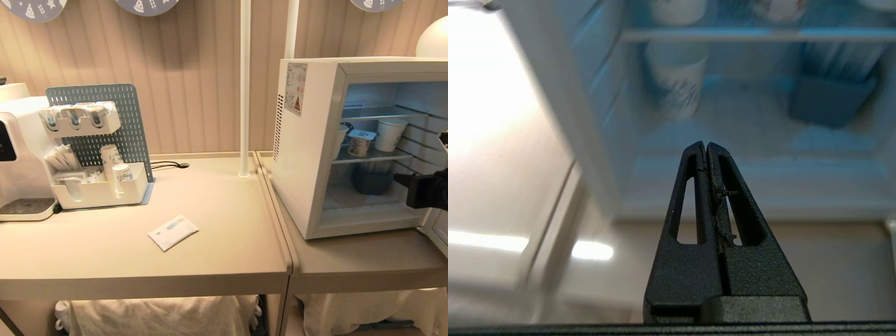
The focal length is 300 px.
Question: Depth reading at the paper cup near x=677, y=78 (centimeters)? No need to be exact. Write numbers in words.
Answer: Thirty-six centimetres

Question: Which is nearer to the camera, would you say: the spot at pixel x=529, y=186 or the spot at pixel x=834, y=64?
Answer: The spot at pixel x=834, y=64

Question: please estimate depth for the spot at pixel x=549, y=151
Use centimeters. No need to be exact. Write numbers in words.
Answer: Forty-six centimetres

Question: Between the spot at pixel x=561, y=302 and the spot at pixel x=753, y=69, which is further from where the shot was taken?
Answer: The spot at pixel x=753, y=69

